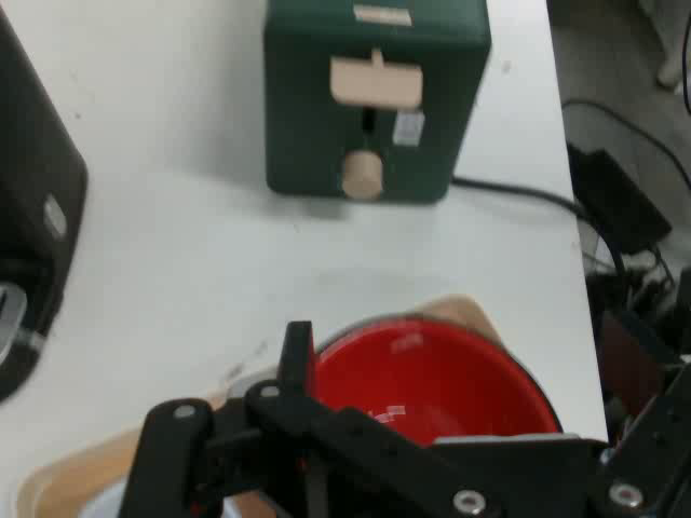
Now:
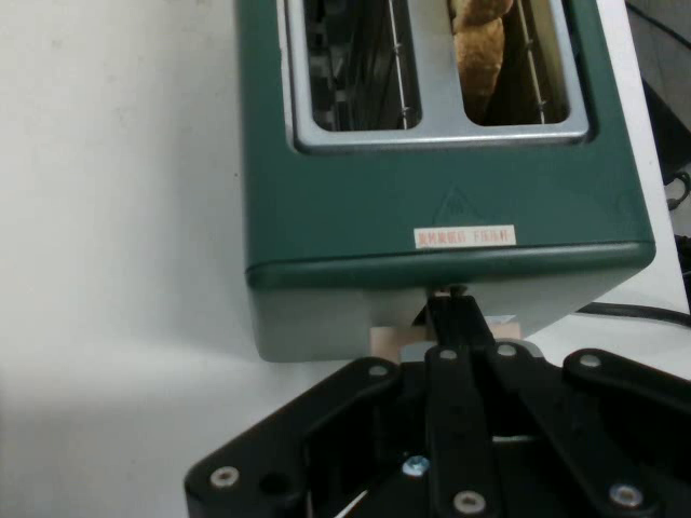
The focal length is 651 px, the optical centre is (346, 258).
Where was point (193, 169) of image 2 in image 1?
[238, 80]
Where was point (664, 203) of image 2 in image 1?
[561, 138]
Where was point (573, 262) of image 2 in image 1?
[442, 40]
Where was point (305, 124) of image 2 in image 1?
out of view
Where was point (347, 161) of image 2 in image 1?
out of view
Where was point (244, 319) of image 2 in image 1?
[259, 165]
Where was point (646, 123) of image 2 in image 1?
[553, 91]
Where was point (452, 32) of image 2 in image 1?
out of view
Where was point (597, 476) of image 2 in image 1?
on the gripper
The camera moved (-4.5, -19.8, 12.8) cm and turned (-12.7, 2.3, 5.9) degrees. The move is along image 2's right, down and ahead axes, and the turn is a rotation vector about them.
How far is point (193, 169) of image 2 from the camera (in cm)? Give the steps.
Same point in image 1: (238, 80)
Lens distortion: small
Corrected for the turn = (238, 80) rotated by (12.7, -2.3, -5.9) degrees = (172, -75)
Shift in y = -75 − 169 = -244 px
Pixels from centre = -75 − 258 = -333 px
Depth = (focal length × move down − pixels from centre × move ahead) / shift = (651 × (-19.8) − (-333) × 12.8) / (-244) = (-12889.8 − (-4262.4)) / (-244) = -8627.4 / (-244) = 35.4 cm
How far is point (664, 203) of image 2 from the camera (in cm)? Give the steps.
Same point in image 1: (561, 138)
Lens distortion: small
Corrected for the turn = (561, 138) rotated by (12.7, -2.3, -5.9) degrees = (525, -40)
Shift in y = -40 − 203 = -243 px
Pixels from centre = -40 − 258 = -298 px
Depth = (focal length × move down − pixels from centre × move ahead) / shift = (651 × (-19.8) − (-298) × 12.8) / (-243) = (-12889.8 − (-3814.4)) / (-243) = -9075.4 / (-243) = 37.3 cm
